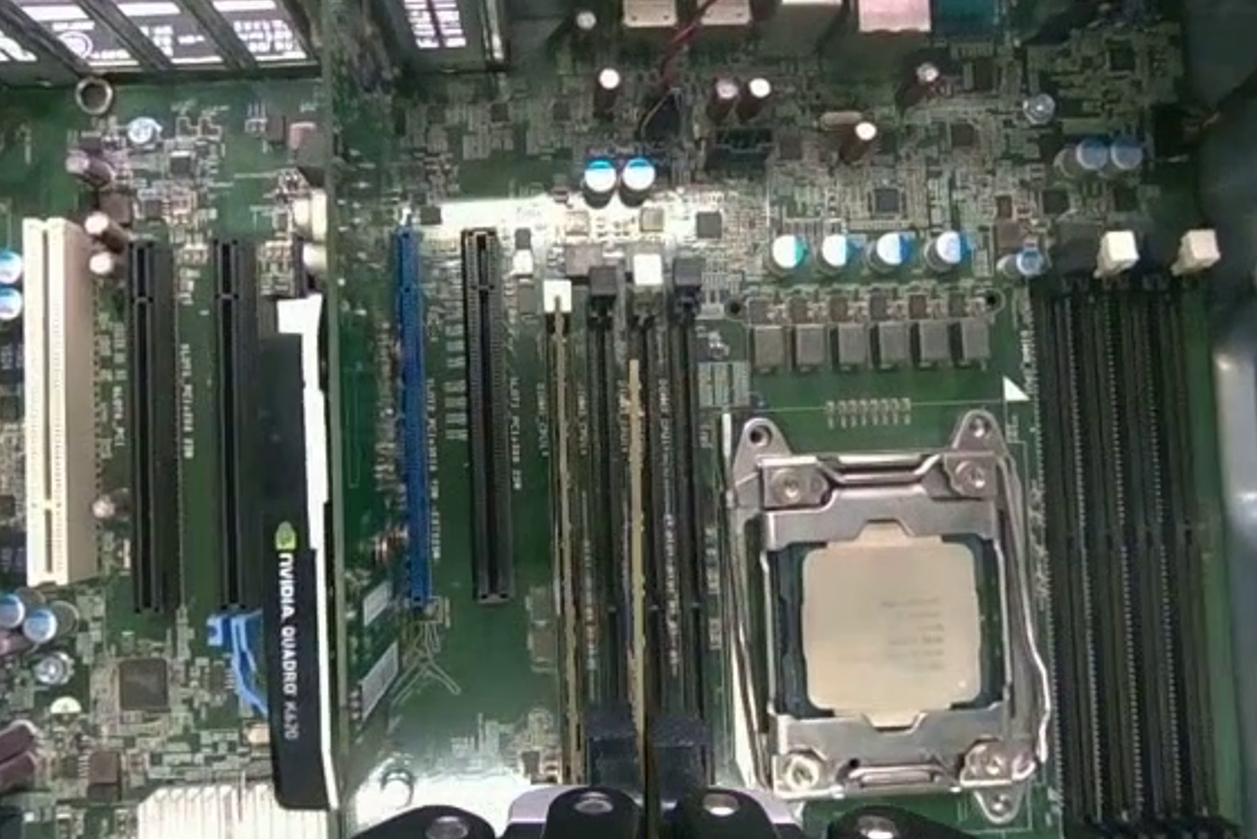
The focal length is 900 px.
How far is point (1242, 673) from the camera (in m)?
0.222
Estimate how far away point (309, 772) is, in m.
0.150
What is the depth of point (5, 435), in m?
0.216
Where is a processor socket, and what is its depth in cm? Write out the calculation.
Location: (896, 680)
Edges: (735, 624), (1033, 614)
Size in the image = sqrt((1033 - 735)^2 + (624 - 614)^2) = 298 px
Actual size ≈ 7.5 cm
Distance from the camera = focal length * actual size / size in the image = 900 * 7.5 / 298 = 22.7 cm
